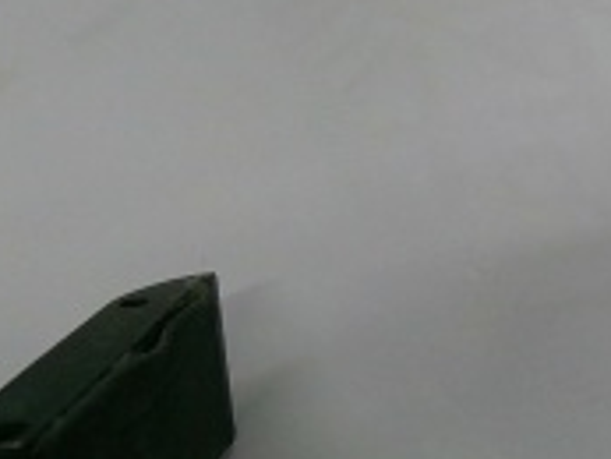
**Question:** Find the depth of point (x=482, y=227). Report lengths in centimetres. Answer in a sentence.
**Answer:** Measured from the camera, point (x=482, y=227) is 14.9 cm away.

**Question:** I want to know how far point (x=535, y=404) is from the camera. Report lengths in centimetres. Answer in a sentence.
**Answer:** The distance between the lens and point (x=535, y=404) is 12.7 cm.

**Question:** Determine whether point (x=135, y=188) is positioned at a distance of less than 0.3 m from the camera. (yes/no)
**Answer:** Yes

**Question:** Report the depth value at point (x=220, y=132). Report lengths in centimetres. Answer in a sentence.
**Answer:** Point (x=220, y=132) is at a depth of 16.5 cm.

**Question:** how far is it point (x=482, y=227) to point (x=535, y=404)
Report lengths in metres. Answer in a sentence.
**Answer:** In the real scene, point (x=482, y=227) and point (x=535, y=404) are separated by 0.038 m, point to point.

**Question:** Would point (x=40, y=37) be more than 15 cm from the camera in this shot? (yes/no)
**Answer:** Yes

